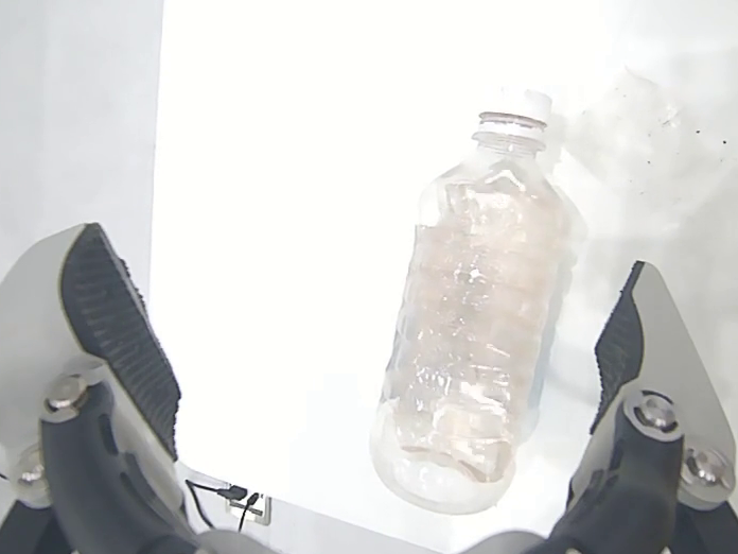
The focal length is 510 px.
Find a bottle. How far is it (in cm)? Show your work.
Location: (450, 426)
Endpoints: (434, 509), (522, 94)
Span in the image = √((522 − 434)² + (509 − 94)²) = 424 px
True span ≈ 18.0 cm
Depth = focal length × true span ÷ span in the image = 510 × 18.0 ÷ 424 = 21.7 cm
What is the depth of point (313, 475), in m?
0.303
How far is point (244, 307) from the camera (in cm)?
31.5
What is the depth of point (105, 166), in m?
1.147
